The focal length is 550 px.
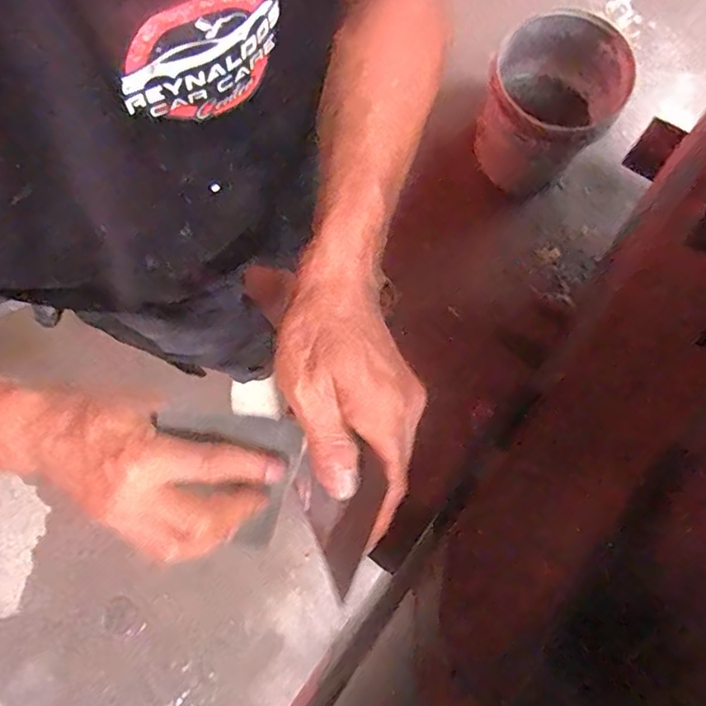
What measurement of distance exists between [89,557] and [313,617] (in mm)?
538

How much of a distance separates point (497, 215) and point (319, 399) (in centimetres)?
124.4

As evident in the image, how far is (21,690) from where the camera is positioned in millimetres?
1206

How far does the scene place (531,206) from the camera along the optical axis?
1.418 metres

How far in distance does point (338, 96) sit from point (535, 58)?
121.3 centimetres

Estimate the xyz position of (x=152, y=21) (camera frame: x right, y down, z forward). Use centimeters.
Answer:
(-8.0, -13.4, 22.4)

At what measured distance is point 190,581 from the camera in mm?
1296

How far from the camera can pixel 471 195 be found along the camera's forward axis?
1.414m

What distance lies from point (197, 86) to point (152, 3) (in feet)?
0.170

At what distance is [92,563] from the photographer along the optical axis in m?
1.285

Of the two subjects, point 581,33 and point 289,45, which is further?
point 581,33

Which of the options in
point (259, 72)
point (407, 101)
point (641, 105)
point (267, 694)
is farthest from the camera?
point (641, 105)

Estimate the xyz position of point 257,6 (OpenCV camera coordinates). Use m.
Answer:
(-0.042, -0.156, 0.249)

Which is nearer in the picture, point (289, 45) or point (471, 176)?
point (289, 45)

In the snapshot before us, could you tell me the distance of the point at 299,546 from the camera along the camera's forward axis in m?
1.299

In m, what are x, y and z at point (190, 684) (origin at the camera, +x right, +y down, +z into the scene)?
(-0.360, 0.735, 1.225)

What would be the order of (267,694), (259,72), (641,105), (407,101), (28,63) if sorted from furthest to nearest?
(641,105) > (267,694) > (407,101) > (259,72) > (28,63)

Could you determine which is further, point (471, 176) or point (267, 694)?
point (471, 176)

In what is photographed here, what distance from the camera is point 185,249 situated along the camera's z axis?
380 mm

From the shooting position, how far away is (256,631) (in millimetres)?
1257

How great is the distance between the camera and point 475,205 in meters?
1.406

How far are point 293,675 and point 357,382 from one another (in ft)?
3.877

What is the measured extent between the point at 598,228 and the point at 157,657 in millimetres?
1473
